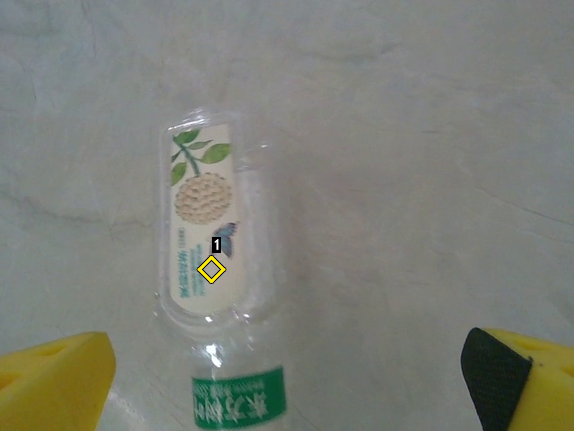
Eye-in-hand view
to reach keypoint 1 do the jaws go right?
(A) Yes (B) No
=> (B)
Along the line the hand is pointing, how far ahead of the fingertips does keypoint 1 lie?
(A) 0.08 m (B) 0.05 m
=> (B)
